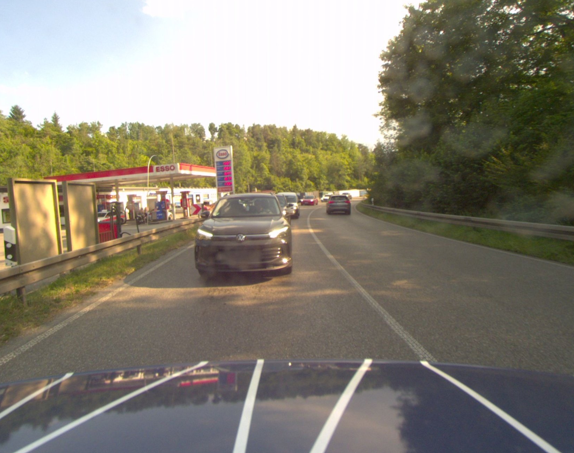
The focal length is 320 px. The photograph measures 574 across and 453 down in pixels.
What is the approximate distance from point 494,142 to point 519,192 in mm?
4094

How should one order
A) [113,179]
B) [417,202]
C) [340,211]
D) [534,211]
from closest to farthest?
[534,211], [417,202], [340,211], [113,179]

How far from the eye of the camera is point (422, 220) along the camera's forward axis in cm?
1456

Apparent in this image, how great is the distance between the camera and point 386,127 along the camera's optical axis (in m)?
46.2

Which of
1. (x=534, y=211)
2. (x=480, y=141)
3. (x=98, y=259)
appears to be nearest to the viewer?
(x=98, y=259)

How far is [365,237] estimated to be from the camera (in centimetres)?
1232

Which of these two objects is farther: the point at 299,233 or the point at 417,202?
the point at 417,202

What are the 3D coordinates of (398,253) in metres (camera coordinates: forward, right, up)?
(9.07, 3.00, -0.71)

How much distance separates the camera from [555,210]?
10282 millimetres

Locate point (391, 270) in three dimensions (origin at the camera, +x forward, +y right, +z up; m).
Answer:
(7.16, 2.19, -0.91)

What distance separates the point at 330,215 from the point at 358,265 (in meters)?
16.6

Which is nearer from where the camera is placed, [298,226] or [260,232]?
[260,232]

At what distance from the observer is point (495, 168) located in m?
12.8

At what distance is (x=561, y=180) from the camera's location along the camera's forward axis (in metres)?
10.5

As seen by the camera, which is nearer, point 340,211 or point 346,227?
point 346,227

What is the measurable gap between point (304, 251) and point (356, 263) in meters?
1.95

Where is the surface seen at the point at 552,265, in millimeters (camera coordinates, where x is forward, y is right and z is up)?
(7546, 5715, -797)

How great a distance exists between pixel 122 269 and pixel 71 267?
1728mm

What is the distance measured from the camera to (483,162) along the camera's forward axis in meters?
14.6

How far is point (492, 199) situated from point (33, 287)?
16384 mm

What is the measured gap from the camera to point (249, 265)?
213 inches

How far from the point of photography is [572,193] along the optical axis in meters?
10.6

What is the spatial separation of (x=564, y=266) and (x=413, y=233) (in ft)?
21.4
